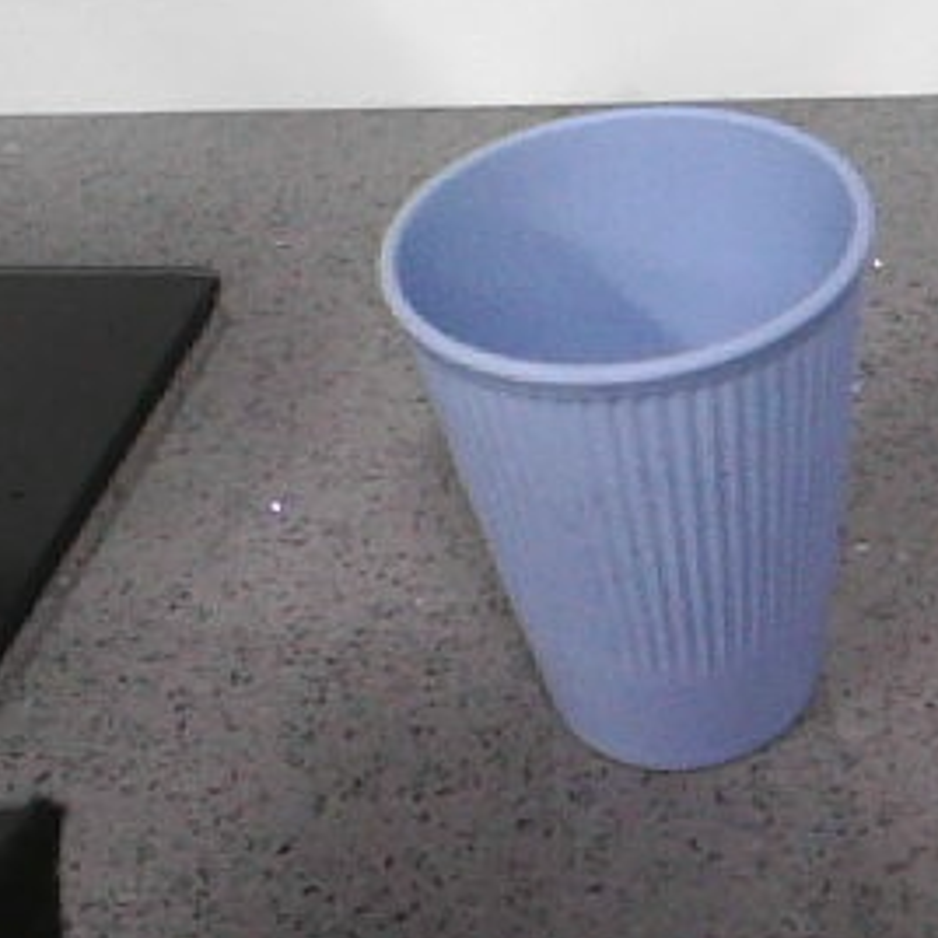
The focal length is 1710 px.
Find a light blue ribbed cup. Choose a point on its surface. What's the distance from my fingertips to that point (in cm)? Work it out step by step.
Where the fingertips would meet: pixel (664, 912), depth ≈ 11.7 cm
Light blue ribbed cup: pixel (621, 288), depth ≈ 32.5 cm
Forward = object depth − fingertip depth = 32.5 − 11.7 = 20.8 cm
Right of the fingertips ≈ -0.7 cm
Down from the fingertips ≈ -6.2 cm
Distance = √(forward² + right² + down²) = √(20.8² + (-0.7)² + (-6.2)²) = 21.7 cm
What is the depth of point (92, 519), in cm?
41.5
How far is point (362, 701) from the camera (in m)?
0.358
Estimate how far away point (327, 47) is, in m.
0.556
